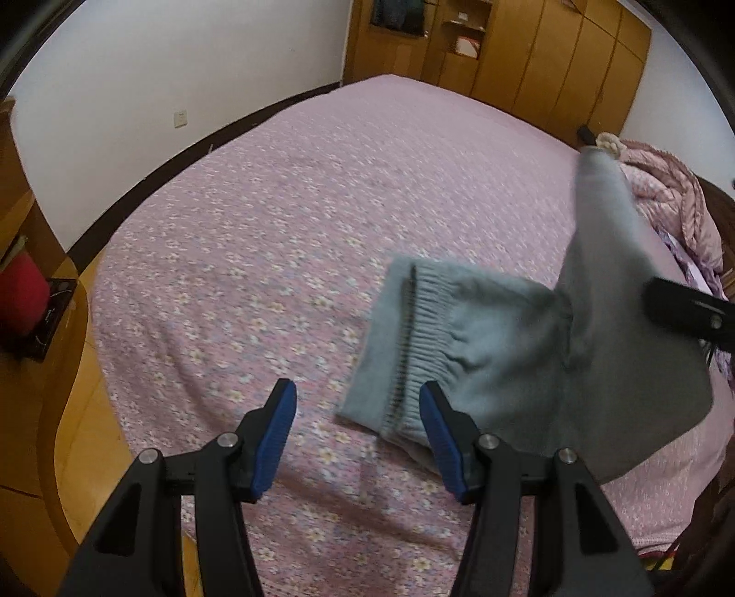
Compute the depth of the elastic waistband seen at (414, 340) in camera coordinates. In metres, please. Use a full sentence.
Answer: From the viewpoint of this photo, the elastic waistband seen at (414, 340) is 0.198 metres away.
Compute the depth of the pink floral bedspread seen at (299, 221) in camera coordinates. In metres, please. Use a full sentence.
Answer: From the viewpoint of this photo, the pink floral bedspread seen at (299, 221) is 0.257 metres away.
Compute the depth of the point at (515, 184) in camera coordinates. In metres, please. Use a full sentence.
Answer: From the viewpoint of this photo, the point at (515, 184) is 0.399 metres away.
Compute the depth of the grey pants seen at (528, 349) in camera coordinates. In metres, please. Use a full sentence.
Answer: From the viewpoint of this photo, the grey pants seen at (528, 349) is 0.205 metres away.
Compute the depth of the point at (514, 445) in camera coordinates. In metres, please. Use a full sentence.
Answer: From the viewpoint of this photo, the point at (514, 445) is 0.165 metres away.
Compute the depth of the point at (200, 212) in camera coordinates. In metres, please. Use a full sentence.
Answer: From the viewpoint of this photo, the point at (200, 212) is 0.252 metres away.
